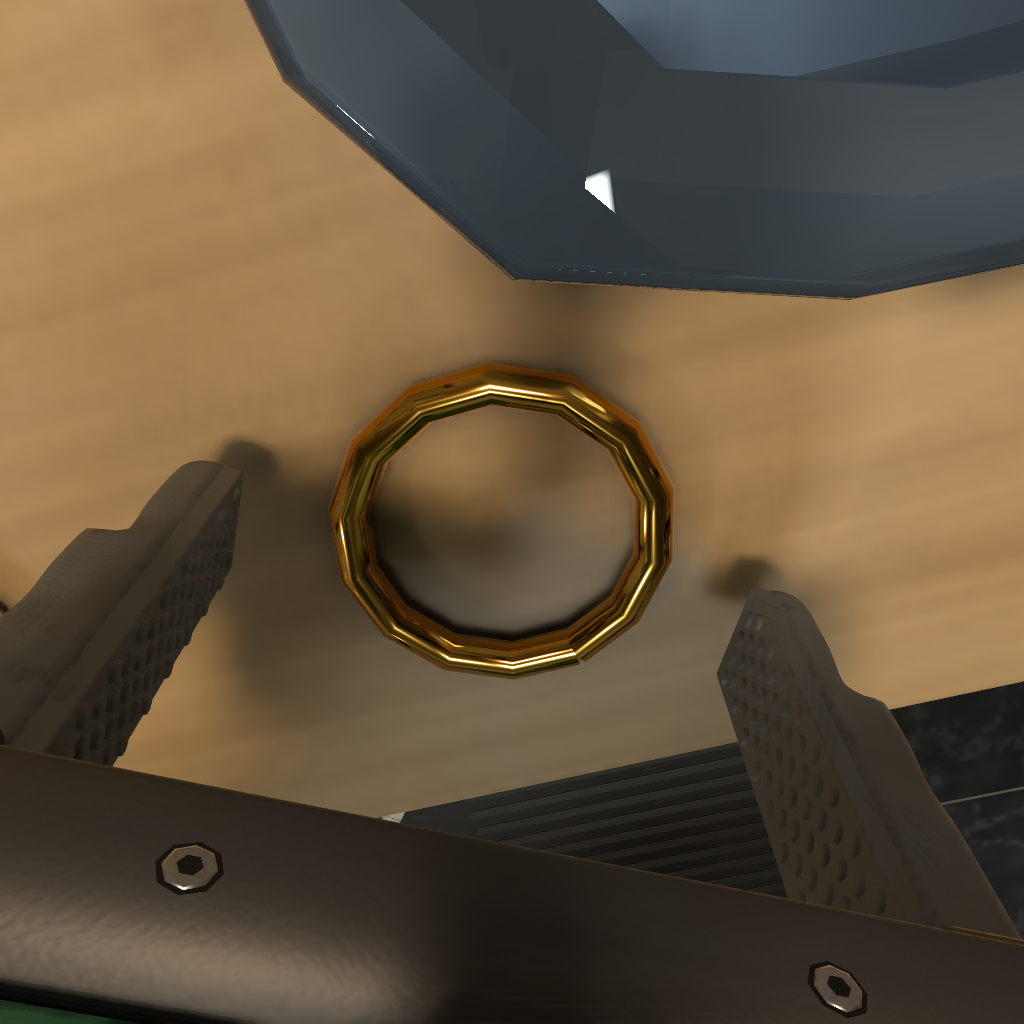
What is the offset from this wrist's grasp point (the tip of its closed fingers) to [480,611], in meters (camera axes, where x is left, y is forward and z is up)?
(0.003, 0.026, -0.009)

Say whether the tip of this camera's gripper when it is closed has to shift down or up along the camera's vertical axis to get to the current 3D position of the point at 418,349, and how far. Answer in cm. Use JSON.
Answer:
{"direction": "up", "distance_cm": 4.1}

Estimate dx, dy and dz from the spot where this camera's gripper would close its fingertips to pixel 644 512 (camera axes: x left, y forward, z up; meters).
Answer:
(-0.028, 0.008, 0.011)

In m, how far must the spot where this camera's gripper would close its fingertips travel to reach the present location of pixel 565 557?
0.025

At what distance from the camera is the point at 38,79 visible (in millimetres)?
148

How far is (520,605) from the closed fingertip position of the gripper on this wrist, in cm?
2.7

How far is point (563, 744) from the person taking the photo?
20.6 cm

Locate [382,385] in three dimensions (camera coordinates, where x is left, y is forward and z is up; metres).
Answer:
(0.024, 0.170, 0.023)

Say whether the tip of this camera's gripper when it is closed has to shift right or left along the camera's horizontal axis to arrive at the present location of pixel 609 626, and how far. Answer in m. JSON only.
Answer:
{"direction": "right", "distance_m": 0.023}

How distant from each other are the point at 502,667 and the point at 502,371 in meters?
0.062

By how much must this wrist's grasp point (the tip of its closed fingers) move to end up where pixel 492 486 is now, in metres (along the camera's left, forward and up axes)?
(0.000, 0.014, 0.016)

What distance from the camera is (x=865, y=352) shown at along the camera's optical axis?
0.166 metres

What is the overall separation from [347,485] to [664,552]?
6.1cm

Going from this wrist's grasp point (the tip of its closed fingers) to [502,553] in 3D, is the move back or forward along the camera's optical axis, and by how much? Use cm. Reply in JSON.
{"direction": "forward", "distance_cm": 2.0}

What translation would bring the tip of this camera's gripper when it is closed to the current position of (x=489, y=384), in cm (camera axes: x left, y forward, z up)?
(0.0, -0.3, 3.4)

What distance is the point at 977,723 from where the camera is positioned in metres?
1.191

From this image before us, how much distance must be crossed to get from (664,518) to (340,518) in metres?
0.061

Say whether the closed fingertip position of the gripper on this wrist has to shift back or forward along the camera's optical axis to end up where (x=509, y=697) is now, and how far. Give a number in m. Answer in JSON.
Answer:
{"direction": "forward", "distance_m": 0.036}

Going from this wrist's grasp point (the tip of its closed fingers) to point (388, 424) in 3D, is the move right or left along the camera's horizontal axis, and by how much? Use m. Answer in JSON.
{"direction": "left", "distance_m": 0.019}

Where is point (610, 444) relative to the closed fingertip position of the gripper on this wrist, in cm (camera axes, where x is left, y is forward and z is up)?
(-2.1, 0.2, 2.4)
